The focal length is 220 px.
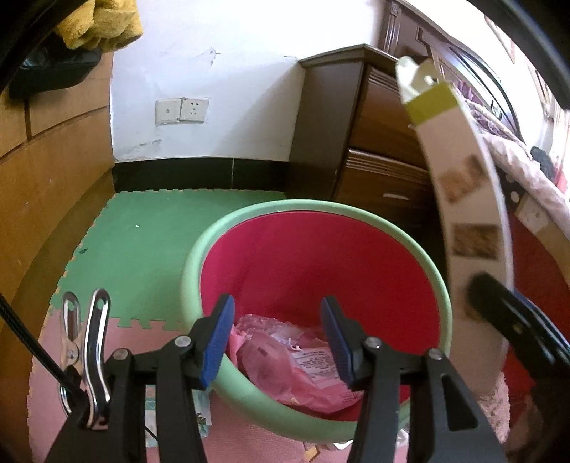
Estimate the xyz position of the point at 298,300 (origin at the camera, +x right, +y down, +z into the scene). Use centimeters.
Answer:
(3.6, 8.9, 33.3)

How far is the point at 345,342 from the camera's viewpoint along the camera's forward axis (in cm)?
7.9

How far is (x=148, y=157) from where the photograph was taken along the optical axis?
0.651 meters

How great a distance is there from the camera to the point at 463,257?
0.286 ft

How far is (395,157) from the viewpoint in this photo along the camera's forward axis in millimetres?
437

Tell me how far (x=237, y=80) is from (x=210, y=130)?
0.199 metres

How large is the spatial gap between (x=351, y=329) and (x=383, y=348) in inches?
0.74

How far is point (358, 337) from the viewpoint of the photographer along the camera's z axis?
80mm

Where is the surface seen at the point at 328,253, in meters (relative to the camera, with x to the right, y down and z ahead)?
(0.072, 0.013, 0.287)

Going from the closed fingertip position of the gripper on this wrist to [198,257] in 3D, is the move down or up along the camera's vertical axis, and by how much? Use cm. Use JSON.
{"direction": "up", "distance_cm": 2.5}

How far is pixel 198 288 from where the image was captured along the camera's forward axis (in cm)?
13.0

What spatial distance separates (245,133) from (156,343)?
67.8cm

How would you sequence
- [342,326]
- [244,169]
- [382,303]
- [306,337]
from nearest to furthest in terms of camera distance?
[342,326] → [382,303] → [306,337] → [244,169]

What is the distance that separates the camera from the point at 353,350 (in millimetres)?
72

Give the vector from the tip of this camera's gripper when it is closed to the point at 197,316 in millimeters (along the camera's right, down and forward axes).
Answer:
(-43, 6, -19)

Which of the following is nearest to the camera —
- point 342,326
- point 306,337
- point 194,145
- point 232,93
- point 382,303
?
point 342,326

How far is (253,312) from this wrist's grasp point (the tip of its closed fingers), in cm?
21.3

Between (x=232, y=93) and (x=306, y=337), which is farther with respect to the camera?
(x=232, y=93)

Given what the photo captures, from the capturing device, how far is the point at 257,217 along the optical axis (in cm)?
23.4

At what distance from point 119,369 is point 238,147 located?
76.9 cm

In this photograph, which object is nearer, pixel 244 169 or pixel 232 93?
pixel 232 93

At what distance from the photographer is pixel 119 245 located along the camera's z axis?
48.3cm

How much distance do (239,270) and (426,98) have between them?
25.1 cm

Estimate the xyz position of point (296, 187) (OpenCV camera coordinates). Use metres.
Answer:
(0.069, -0.188, 0.709)

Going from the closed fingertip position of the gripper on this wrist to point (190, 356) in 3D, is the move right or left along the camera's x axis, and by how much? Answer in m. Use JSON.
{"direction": "left", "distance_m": 0.032}

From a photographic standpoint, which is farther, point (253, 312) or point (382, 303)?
point (253, 312)

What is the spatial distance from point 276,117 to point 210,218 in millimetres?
412
